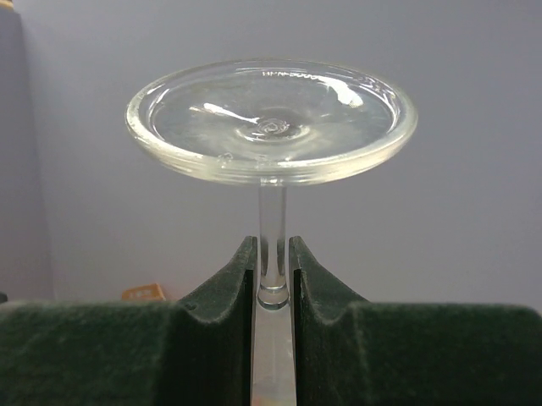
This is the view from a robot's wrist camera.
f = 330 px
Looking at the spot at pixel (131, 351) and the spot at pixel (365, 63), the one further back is the spot at pixel (365, 63).
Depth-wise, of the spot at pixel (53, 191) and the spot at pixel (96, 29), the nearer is the spot at pixel (96, 29).
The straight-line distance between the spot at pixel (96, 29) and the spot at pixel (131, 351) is 90.6 centimetres.
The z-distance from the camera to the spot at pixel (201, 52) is 67.9 centimetres.
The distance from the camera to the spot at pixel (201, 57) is 68.1 centimetres.
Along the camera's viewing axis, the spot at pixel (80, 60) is 76.5 centimetres out.
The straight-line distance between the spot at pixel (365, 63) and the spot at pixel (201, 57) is 32.9 centimetres.
